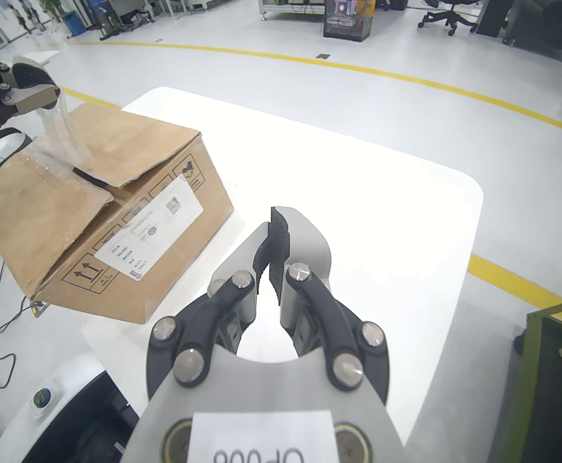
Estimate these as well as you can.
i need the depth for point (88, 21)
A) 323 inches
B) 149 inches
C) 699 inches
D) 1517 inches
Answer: B
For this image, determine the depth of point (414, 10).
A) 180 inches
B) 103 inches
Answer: B
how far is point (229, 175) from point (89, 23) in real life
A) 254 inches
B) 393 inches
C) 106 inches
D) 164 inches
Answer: A
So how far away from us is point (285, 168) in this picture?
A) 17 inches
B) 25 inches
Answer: A
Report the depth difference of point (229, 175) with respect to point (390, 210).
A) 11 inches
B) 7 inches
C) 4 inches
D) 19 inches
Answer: C
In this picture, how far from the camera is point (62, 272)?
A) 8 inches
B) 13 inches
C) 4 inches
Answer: A
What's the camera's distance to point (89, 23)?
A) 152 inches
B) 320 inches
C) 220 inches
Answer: A
